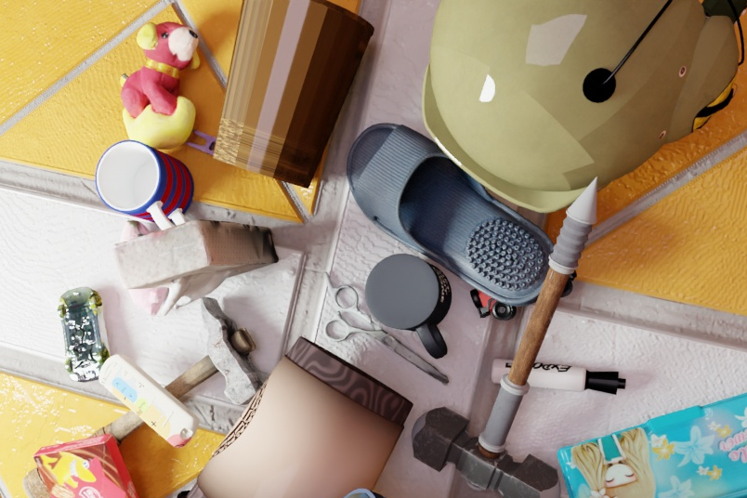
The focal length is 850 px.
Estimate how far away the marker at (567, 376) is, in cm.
82.2
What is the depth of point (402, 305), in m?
0.79
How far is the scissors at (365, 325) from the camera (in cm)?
87.0
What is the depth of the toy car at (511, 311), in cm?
81.8
